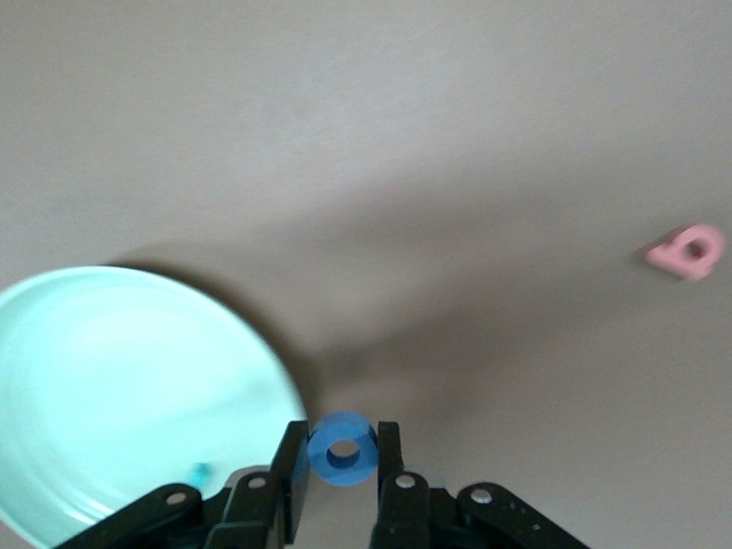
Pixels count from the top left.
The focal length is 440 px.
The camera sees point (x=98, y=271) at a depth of 21.8 centimeters.
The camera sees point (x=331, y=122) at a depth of 22.4 centimeters.
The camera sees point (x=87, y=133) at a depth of 23.1 centimeters.
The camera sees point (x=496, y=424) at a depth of 26.0 centimeters.
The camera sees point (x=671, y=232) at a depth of 23.0 centimeters.
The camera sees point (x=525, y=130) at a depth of 22.1 centimeters.
